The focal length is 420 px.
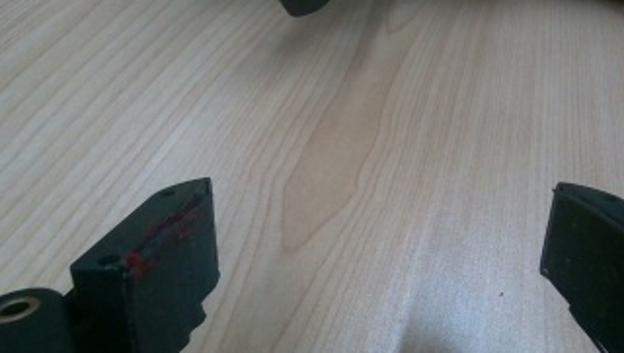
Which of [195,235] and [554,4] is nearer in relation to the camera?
[195,235]

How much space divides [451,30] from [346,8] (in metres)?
0.06

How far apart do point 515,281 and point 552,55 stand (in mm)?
139

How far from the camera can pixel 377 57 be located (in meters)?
0.19

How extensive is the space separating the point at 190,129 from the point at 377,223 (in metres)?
0.07

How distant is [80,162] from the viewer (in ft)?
0.46

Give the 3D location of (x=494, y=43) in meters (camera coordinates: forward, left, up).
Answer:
(0.209, -0.092, 0.067)

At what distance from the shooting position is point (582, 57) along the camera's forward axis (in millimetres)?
211

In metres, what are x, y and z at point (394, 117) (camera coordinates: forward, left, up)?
(0.168, -0.033, 0.023)

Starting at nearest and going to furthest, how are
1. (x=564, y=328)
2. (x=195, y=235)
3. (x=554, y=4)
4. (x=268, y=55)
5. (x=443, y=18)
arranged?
(x=195, y=235) → (x=564, y=328) → (x=268, y=55) → (x=443, y=18) → (x=554, y=4)

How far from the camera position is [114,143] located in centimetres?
14.6

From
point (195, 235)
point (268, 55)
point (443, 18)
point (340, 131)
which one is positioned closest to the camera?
point (195, 235)

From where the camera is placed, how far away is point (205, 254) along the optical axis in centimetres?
8.1

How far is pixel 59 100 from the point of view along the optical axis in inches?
6.11

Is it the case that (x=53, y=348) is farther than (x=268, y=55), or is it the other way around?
(x=268, y=55)

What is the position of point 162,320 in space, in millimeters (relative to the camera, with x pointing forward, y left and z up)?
(65, 23, -22)

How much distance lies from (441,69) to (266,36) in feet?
0.27

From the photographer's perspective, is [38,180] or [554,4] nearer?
[38,180]

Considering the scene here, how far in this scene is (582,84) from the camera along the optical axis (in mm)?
197

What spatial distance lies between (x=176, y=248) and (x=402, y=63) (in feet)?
0.49

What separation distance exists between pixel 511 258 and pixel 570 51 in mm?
141

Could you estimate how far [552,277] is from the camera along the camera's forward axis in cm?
9.2

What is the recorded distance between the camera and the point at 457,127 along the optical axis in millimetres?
169
